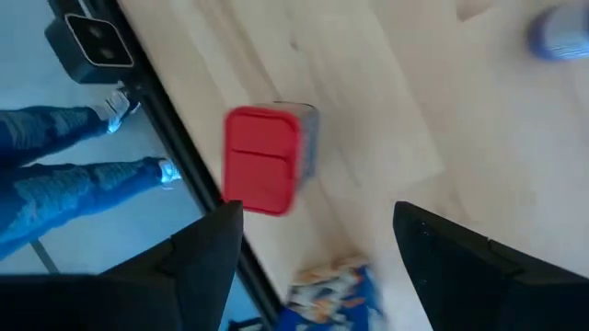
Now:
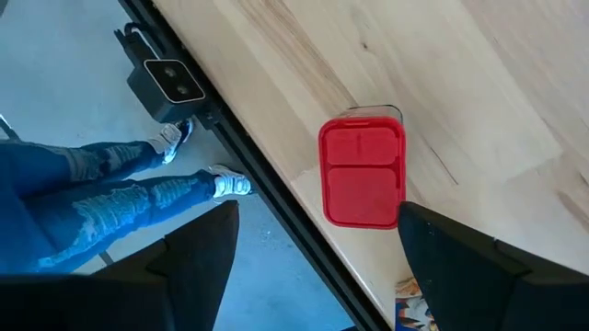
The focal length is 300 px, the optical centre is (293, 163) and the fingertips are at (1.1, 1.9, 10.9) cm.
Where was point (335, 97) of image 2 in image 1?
[262, 88]
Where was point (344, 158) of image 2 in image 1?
[245, 145]
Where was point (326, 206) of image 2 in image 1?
[225, 188]
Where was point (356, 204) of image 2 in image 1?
[250, 189]
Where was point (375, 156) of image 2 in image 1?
[271, 147]
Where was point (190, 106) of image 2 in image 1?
[115, 71]
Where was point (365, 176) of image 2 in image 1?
[261, 164]
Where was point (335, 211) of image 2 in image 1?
[231, 193]
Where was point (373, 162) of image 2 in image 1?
[270, 152]
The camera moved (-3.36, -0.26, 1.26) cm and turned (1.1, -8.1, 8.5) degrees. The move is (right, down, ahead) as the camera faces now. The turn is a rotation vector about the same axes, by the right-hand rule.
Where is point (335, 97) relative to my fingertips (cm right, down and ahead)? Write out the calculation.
Same point in image 1: (262, 88)
Lens distortion: small
Without the rotation = (262, 88) rotated by (-1.1, 8.1, -8.5) degrees = (294, 97)
Parallax in x = 294 - 335 = -41 px
Pixels from centre = 294 - 293 = 1 px
Depth = (focal length · move right - pixels from centre · move ahead) / parallax = (300 · (-3.36) - 1 · 1.26) / (-41) = (-1008 - 1.26) / (-41) = -1009.26 / (-41) = 24.6 cm
Right of the camera = (x - centre x) · depth / focal length = (335 - 293) · 24.6 / 300 = 3.4 cm
Down from the camera = (y - centre y) · depth / focal length = (97 - 163) · 24.6 / 300 = -5.4 cm
From the fingertips = (right, down, depth) - fingertips = (3.4, -5.4, 24.6) - (1.1, 1.9, 10.9) = (2.3, -7.3, 13.7) cm
Would closing now pinch that exact spot? no
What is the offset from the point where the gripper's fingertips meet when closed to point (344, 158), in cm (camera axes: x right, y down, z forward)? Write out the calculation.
Same point in image 1: (245, 145)
Lens distortion: small
Without the rotation = (245, 145) rotated by (-1.1, 8.1, -8.5) degrees = (286, 155)
Parallax in x = 286 - 344 = -58 px
Pixels from centre = 286 - 293 = -7 px
Depth = (focal length · move right - pixels from centre · move ahead) / parallax = (300 · (-3.36) - (-7) · 1.26) / (-58) = (-1008 - (-8.82)) / (-58) = -999.18 / (-58) = 17.2 cm
Right of the camera = (x - centre x) · depth / focal length = (344 - 293) · 17.2 / 300 = 2.9 cm
Down from the camera = (y - centre y) · depth / focal length = (158 - 163) · 17.2 / 300 = -0.3 cm
From the fingertips = (right, down, depth) - fingertips = (2.9, -0.3, 17.2) - (1.1, 1.9, 10.9) = (1.8, -2.2, 6.3) cm
Would closing now pinch that exact spot? no
